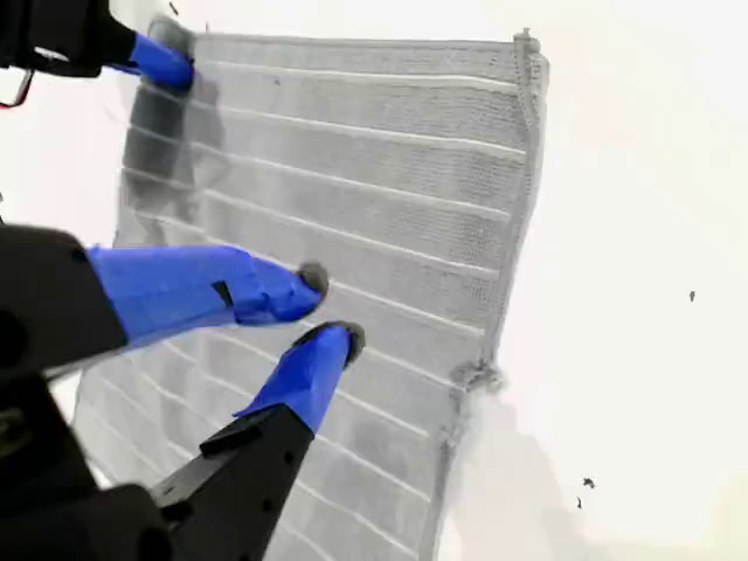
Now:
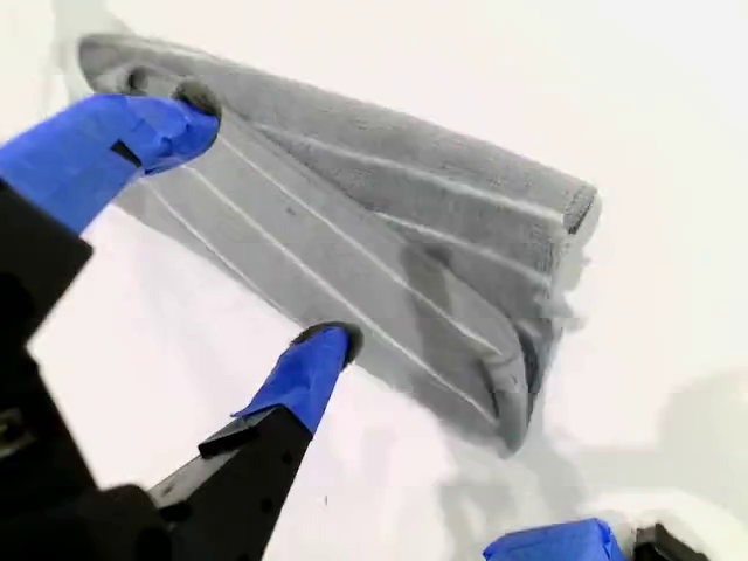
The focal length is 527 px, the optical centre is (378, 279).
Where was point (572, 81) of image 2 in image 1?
[613, 377]
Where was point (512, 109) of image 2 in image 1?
[547, 391]
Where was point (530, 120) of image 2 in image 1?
[567, 408]
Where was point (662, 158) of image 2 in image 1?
[721, 484]
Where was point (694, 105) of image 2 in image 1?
out of view
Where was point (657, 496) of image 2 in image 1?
out of view
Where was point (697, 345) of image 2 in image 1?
out of view
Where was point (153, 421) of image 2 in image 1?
out of view
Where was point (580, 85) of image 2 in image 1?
[623, 384]
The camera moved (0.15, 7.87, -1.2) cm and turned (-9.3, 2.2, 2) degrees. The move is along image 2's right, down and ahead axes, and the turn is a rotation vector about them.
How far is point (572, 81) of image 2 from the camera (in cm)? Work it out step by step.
Same point in image 1: (613, 377)
Lens distortion: small
Corrected for the turn = (613, 377) rotated by (9.3, -2.2, -2) degrees = (587, 282)
Shift in y = 282 − 81 = 201 px
Pixels from centre = 282 − 279 = 3 px
Depth = (focal length × move down − pixels from centre × move ahead) ÷ shift = (527 × 7.87 − 3 × (-1.2)) ÷ 201 = (4147.49 − (-3.6)) ÷ 201 = 4151.09 ÷ 201 = 20.7 cm
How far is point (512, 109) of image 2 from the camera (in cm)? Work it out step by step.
Same point in image 1: (547, 391)
Lens distortion: small
Corrected for the turn = (547, 391) rotated by (9.3, -2.2, -2) degrees = (524, 298)
Shift in y = 298 − 109 = 189 px
Pixels from centre = 298 − 279 = 19 px
Depth = (focal length × move down − pixels from centre × move ahead) ÷ shift = (527 × 7.87 − 19 × (-1.2)) ÷ 189 = (4147.49 − (-22.8)) ÷ 189 = 4170.29 ÷ 189 = 22.1 cm
